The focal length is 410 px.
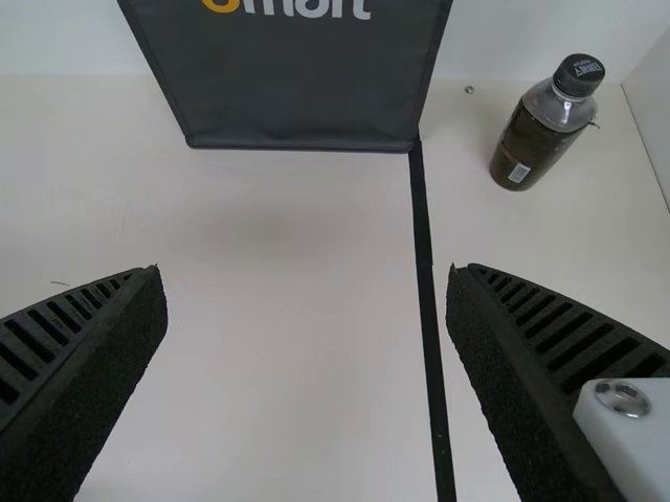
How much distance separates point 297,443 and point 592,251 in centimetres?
39.4

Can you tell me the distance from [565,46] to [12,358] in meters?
0.66

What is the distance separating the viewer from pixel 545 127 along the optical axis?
409mm

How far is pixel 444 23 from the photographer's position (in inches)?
14.75

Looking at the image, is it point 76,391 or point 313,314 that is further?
point 313,314

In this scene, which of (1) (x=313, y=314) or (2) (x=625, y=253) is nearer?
(1) (x=313, y=314)

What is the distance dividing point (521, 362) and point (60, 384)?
0.08m

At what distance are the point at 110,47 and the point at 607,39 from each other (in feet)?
2.18

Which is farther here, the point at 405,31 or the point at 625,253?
the point at 625,253

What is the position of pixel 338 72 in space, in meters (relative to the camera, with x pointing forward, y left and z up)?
(0.430, -0.003, 0.187)

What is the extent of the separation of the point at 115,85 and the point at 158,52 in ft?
0.74

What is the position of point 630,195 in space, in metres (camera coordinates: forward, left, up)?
(0.513, -0.372, 0.070)

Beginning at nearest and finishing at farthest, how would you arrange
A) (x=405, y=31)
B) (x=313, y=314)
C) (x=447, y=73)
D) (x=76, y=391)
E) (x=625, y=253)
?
1. (x=76, y=391)
2. (x=405, y=31)
3. (x=313, y=314)
4. (x=625, y=253)
5. (x=447, y=73)

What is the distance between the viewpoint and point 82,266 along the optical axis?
467 mm

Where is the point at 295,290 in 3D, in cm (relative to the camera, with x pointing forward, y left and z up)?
(45.7, 4.4, -4.4)

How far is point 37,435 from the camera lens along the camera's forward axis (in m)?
0.06

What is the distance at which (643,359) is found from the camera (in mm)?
71

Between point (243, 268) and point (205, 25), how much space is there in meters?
0.25

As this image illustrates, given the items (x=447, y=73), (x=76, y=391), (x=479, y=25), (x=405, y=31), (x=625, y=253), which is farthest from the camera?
(x=447, y=73)

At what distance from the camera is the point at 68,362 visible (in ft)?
0.24

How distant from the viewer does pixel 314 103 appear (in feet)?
1.54

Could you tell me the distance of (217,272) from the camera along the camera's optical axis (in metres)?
0.47

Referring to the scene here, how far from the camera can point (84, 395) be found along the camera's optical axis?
0.07m
